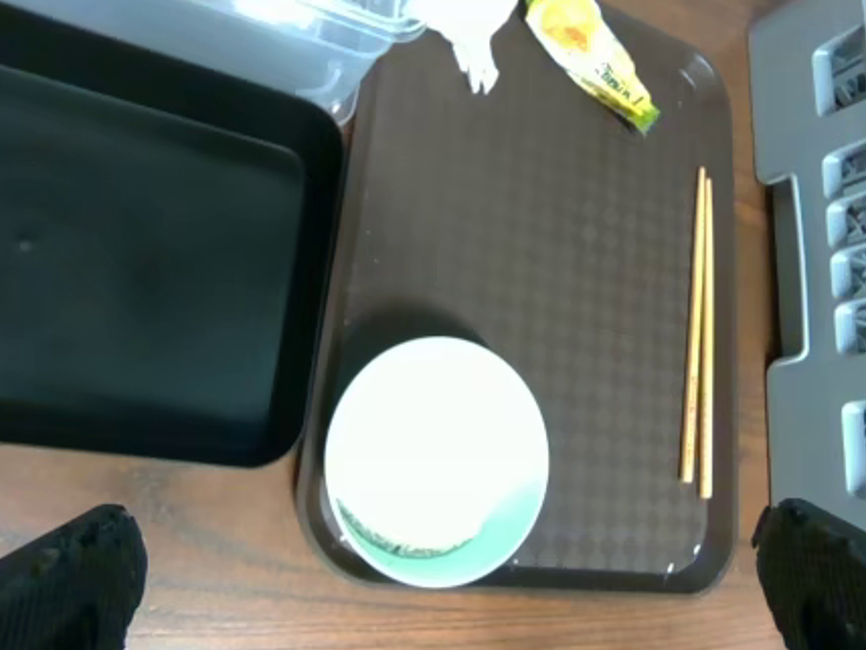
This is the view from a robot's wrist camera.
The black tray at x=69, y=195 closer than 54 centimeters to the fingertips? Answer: Yes
